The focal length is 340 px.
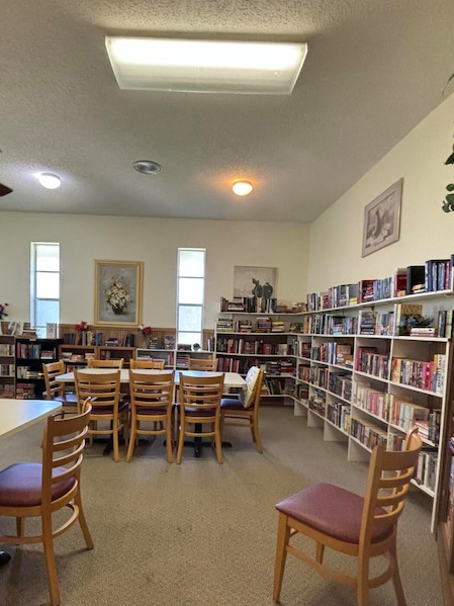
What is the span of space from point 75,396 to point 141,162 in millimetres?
2709

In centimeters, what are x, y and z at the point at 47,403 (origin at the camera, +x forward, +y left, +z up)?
(208, 120, -67)

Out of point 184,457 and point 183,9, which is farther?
point 184,457

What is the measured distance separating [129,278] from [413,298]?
13.7 feet

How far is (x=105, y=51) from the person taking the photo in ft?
7.94

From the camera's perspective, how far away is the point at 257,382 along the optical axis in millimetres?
3294

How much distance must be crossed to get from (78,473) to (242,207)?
446cm

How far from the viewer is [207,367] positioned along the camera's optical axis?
4335 mm

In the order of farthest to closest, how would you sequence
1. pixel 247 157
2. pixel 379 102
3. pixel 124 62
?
1. pixel 247 157
2. pixel 379 102
3. pixel 124 62

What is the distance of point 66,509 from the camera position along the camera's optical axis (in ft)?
6.61

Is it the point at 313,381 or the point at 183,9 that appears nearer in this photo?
the point at 183,9

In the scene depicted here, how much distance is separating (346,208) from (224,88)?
2542mm

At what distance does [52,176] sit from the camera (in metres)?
4.22

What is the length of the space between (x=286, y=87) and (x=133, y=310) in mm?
3893

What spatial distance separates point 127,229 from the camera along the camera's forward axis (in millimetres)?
5715

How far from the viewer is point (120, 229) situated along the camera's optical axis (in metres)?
5.70

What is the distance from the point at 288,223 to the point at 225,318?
74.0 inches

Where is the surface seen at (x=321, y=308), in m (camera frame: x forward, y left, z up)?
(4.75, -1.25, -0.12)

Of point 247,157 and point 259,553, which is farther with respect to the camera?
point 247,157

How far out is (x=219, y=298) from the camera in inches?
227

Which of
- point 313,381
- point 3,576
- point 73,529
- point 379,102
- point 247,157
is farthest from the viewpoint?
point 313,381

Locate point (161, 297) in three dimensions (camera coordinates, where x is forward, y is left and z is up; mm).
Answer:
(5671, 1132, 35)

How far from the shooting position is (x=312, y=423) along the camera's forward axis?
4636mm
